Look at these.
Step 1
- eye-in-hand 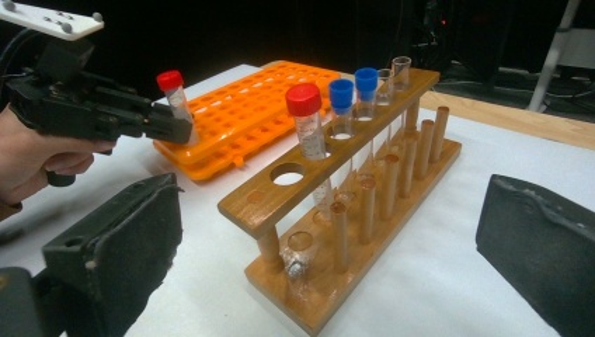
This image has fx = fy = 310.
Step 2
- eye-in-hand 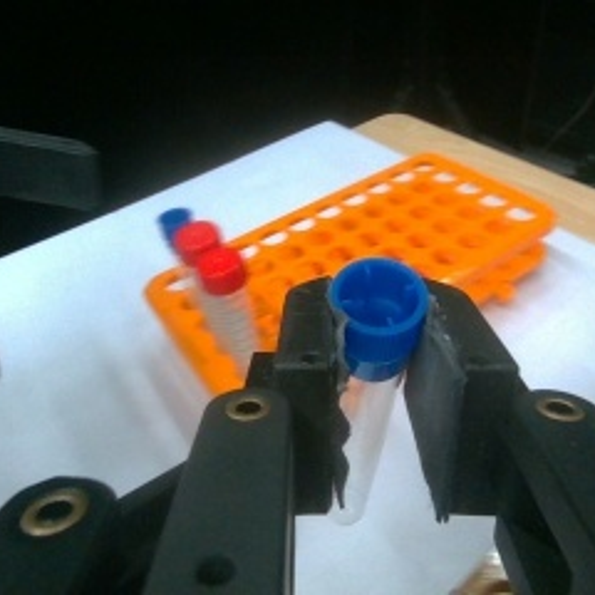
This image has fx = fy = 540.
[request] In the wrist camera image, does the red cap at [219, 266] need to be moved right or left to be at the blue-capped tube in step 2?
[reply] Right.
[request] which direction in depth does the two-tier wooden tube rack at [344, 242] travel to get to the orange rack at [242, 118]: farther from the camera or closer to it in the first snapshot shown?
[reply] Farther.
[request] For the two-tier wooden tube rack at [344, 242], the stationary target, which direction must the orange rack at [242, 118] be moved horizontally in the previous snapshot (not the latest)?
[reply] Right.
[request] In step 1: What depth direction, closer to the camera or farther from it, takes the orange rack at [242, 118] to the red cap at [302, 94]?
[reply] Closer.
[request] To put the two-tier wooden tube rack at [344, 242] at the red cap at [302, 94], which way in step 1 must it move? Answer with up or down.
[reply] Up.
